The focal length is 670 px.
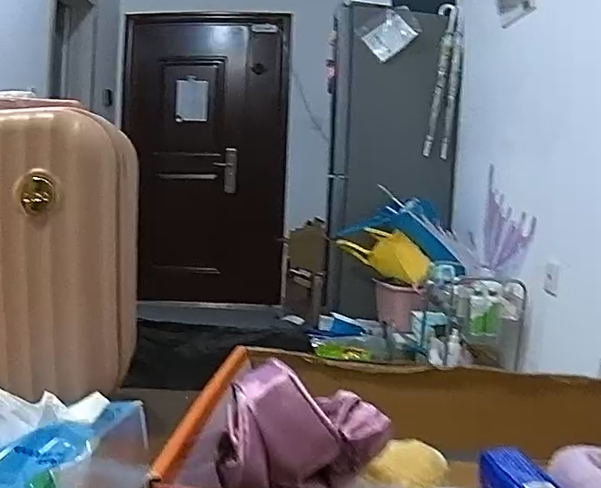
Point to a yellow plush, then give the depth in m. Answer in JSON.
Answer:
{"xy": [411, 465], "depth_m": 0.309}

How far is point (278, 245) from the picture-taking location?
480.6 cm

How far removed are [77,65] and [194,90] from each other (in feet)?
3.33

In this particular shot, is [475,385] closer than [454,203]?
Yes

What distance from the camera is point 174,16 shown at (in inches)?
181.85

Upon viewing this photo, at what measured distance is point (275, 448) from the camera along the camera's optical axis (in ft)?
0.84

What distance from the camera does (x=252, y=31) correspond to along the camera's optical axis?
4.65m

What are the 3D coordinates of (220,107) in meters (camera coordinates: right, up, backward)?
(-0.547, 0.983, -4.713)

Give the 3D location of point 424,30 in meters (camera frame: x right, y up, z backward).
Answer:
(0.568, 1.008, -2.987)

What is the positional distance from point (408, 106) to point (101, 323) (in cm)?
273.6

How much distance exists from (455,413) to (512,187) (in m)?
1.93

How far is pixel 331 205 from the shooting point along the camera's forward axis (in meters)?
3.11

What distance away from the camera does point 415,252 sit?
2.64 metres

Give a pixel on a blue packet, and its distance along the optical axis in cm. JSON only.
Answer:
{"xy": [524, 483], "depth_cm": 29.7}

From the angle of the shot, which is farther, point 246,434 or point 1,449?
point 1,449

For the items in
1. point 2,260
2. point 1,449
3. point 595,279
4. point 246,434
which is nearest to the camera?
point 246,434

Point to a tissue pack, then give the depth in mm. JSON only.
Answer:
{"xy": [20, 470], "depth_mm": 313}

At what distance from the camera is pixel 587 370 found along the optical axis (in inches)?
61.61

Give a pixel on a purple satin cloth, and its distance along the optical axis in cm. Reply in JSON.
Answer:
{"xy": [299, 430], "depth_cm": 26.0}

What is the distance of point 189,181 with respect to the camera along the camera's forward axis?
4.76 m

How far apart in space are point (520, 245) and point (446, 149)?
1008mm
